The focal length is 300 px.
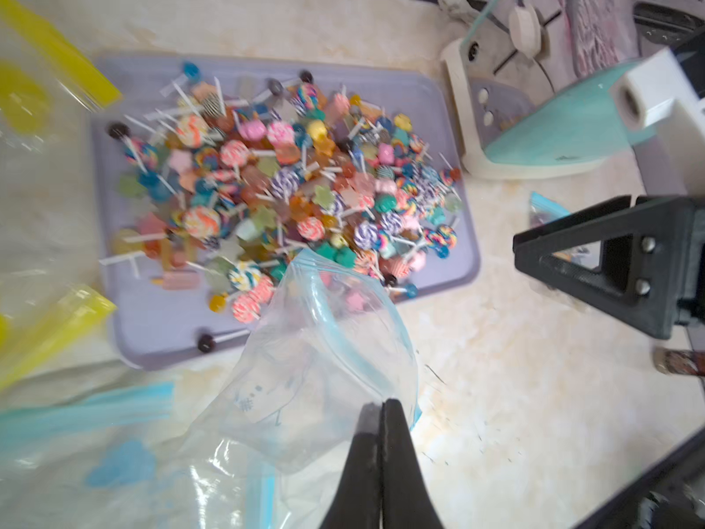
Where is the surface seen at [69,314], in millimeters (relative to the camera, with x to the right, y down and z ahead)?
(-204, 34, 233)

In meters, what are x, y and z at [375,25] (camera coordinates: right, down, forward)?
(0.031, -0.294, 0.379)

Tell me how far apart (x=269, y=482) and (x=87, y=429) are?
14.6cm

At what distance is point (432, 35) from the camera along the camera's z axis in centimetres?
40.6

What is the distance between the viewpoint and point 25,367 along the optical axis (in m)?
0.230

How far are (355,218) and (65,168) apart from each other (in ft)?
0.809

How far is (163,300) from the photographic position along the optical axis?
27.0cm

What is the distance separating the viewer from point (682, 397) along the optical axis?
17.51 inches

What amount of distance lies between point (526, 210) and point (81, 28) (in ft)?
1.746

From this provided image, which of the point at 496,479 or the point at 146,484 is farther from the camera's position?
the point at 496,479

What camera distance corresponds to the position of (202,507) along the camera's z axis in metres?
0.259

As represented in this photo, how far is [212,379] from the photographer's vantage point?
276mm

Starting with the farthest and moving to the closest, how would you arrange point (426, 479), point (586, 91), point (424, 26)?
1. point (424, 26)
2. point (426, 479)
3. point (586, 91)

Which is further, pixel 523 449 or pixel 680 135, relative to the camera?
pixel 523 449

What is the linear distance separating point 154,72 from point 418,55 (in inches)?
12.31

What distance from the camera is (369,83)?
36.3 centimetres

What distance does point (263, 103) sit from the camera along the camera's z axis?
319mm

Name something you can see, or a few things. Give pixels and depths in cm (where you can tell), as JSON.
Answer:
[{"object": "candies", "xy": [280, 184], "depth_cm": 27.8}, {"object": "lilac tray", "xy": [170, 330], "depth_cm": 27.0}, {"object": "clear ziploc bag", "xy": [317, 356]}]
